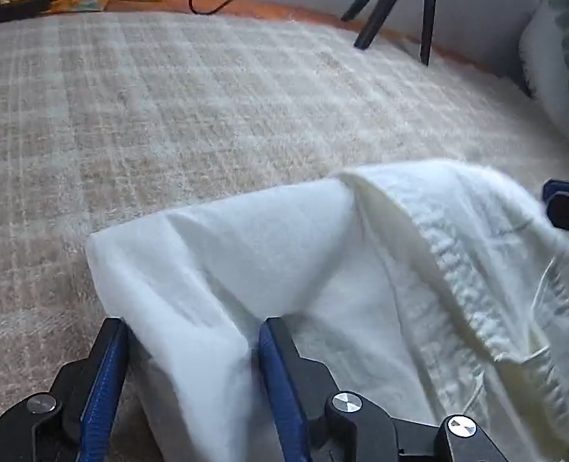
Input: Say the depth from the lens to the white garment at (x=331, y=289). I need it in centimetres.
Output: The white garment at (x=331, y=289) sits about 12.9 centimetres away.
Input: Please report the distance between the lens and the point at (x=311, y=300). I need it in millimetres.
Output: I'd say 126 millimetres.
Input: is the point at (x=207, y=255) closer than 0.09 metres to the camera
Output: No
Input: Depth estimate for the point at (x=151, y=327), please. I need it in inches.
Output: That's 3.9 inches.
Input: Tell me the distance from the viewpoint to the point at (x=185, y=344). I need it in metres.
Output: Approximately 0.098 metres.
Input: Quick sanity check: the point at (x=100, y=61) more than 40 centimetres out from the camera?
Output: No
